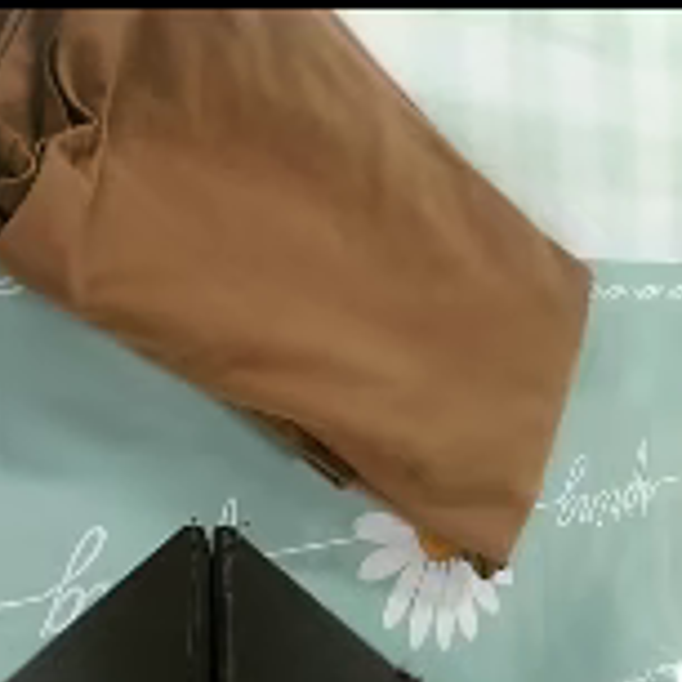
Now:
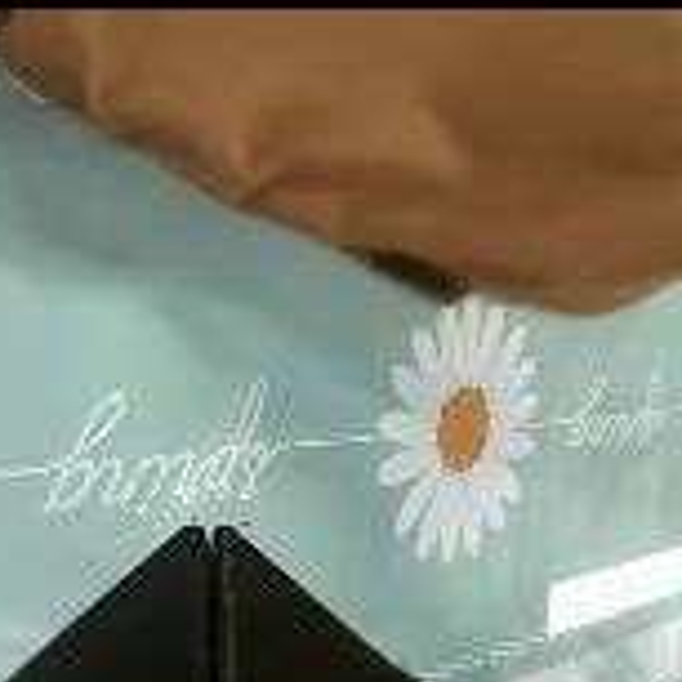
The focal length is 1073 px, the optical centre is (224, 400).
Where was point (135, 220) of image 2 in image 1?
[97, 379]
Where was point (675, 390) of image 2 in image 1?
[665, 461]
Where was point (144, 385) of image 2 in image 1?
[121, 517]
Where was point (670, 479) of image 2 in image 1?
[678, 546]
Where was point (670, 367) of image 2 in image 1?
[657, 440]
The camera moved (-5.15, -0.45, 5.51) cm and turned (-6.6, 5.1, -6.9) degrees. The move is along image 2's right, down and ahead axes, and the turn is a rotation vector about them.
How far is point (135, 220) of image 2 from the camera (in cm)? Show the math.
Match in image 1: (97, 379)
Lens distortion: small
With the camera's turn undone = (97, 379) rotated by (6.6, -5.1, 6.9) degrees = (8, 232)
Shift in x = 8 - 135 = -127 px
Pixels from centre = 8 - 224 = -216 px
Depth = (focal length * move right - pixels from centre * move ahead) / shift = (1073 * (-5.15) - (-216) * 5.51) / (-127) = (-5525.95 - (-1190.16)) / (-127) = -4335.79 / (-127) = 34.1 cm
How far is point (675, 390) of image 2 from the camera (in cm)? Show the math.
Match in image 1: (665, 461)
Lens distortion: small
With the camera's turn undone = (665, 461) rotated by (6.6, -5.1, 6.9) degrees = (553, 383)
Shift in x = 553 - 675 = -122 px
Pixels from centre = 553 - 224 = 329 px
Depth = (focal length * move right - pixels from centre * move ahead) / shift = (1073 * (-5.15) - 329 * 5.51) / (-122) = (-5525.95 - 1812.79) / (-122) = -7338.74 / (-122) = 60.2 cm
